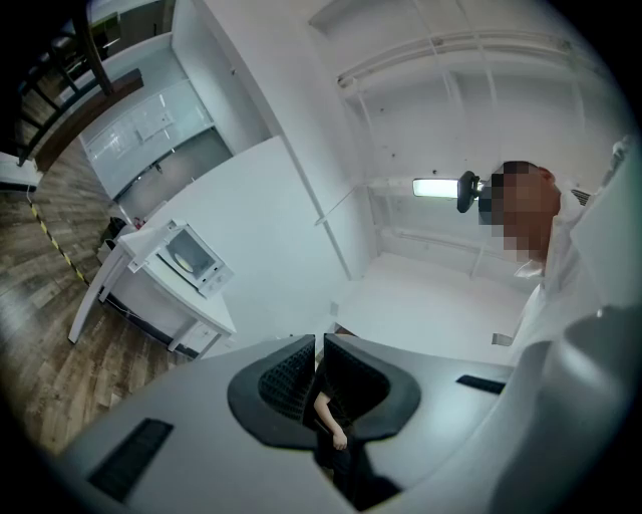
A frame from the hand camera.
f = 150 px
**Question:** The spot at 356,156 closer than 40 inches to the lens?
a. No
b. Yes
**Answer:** a. No

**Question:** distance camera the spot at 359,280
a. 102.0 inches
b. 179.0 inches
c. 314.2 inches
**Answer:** a. 102.0 inches

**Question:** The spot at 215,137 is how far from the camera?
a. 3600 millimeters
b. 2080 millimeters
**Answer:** b. 2080 millimeters

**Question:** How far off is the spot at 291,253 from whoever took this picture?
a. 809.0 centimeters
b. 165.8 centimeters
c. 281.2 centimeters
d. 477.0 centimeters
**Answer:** b. 165.8 centimeters

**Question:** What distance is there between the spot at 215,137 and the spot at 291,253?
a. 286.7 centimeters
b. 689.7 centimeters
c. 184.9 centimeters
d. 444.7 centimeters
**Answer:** a. 286.7 centimeters

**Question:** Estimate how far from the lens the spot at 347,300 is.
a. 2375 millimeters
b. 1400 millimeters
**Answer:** a. 2375 millimeters

